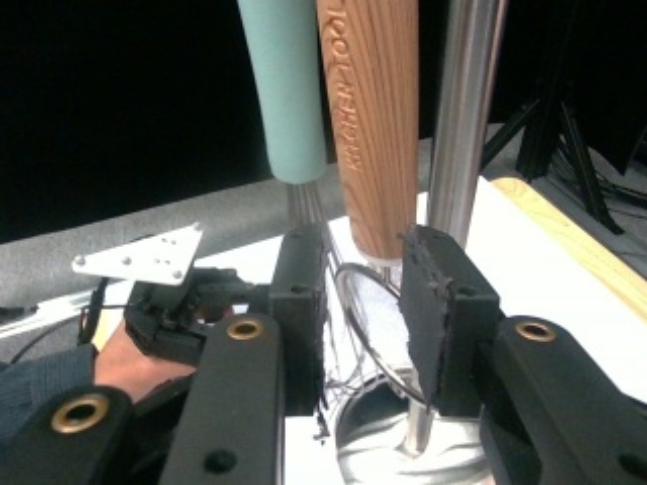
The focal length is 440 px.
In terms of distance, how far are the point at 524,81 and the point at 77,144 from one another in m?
1.34

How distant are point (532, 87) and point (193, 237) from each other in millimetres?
1441

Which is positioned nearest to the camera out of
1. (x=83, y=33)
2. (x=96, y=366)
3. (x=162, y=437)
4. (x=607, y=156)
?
(x=162, y=437)

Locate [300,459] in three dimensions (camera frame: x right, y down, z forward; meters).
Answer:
(-0.019, 0.177, 0.357)

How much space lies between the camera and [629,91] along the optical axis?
1.19 m

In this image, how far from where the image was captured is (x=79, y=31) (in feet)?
3.13

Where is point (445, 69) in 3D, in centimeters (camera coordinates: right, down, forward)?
(4.0, -5.6, 14.2)

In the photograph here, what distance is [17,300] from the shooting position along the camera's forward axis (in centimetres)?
139.5

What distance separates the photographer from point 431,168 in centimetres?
16.9

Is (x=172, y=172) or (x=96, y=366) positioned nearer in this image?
(x=96, y=366)

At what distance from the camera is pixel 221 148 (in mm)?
1246

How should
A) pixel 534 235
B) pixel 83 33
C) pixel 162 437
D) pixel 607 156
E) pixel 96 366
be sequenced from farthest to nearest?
pixel 607 156
pixel 83 33
pixel 534 235
pixel 96 366
pixel 162 437

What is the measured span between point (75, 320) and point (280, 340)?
1436 mm

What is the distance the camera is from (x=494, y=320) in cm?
7.7

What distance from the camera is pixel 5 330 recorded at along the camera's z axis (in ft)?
4.20

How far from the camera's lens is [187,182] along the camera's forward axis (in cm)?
129.0

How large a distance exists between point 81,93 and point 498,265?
102.3cm

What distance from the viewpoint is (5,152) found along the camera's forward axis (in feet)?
3.55

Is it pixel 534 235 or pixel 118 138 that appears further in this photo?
pixel 118 138

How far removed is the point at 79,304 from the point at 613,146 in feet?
5.50

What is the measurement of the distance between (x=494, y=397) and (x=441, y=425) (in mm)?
321

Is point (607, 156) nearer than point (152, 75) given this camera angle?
No

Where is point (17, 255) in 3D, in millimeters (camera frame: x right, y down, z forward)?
(-1094, 47, 1553)
